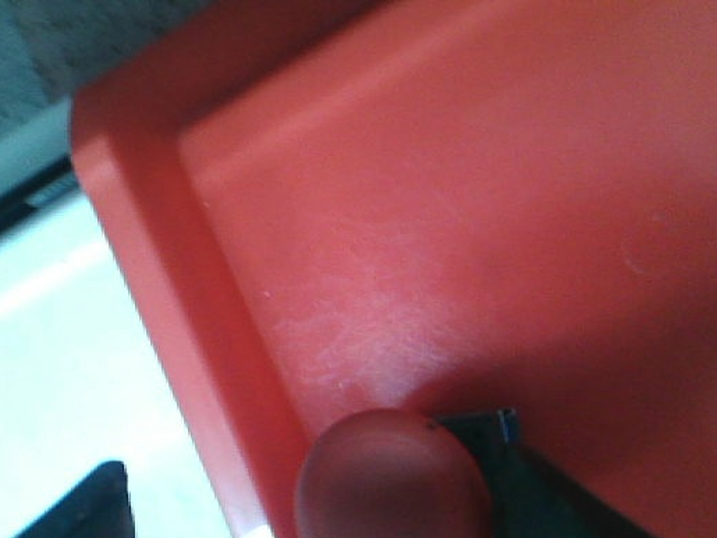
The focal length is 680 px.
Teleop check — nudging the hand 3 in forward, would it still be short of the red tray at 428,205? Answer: yes
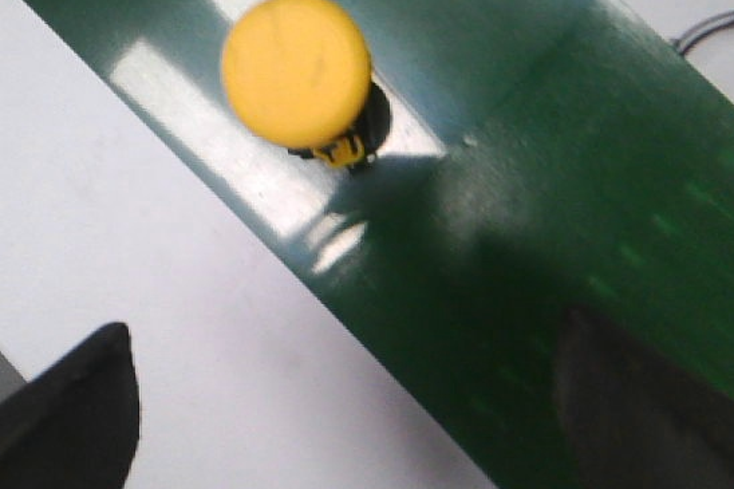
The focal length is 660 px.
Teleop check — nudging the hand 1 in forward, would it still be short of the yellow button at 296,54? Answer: yes
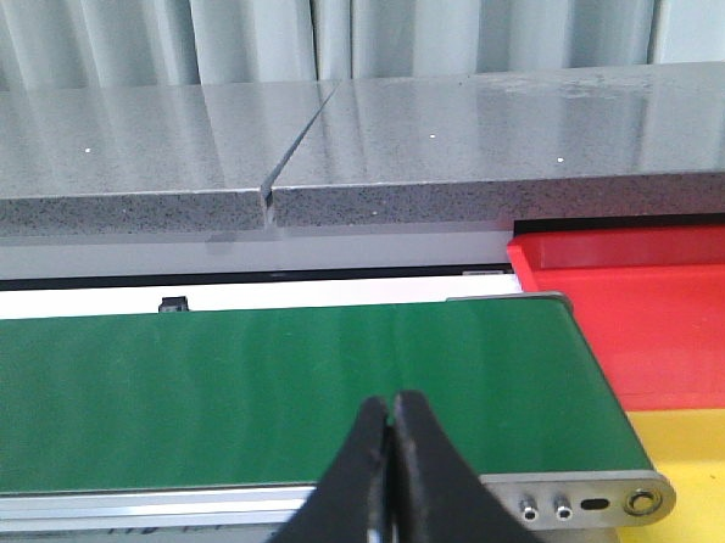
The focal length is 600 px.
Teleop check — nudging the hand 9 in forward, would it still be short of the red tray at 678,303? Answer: yes
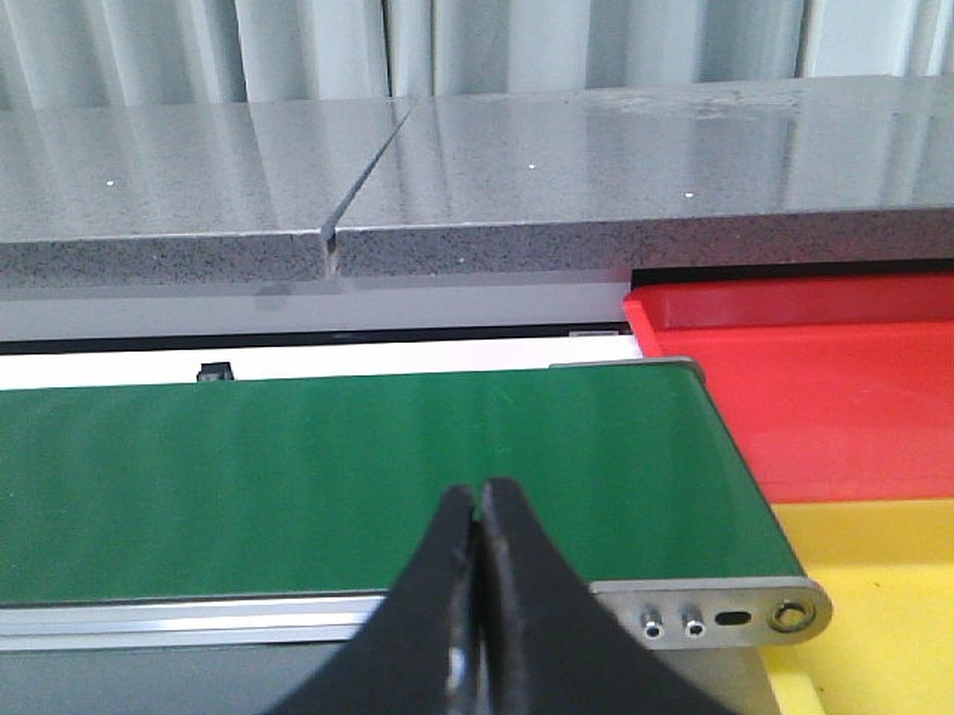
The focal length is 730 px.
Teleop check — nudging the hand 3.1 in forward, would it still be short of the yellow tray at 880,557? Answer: yes
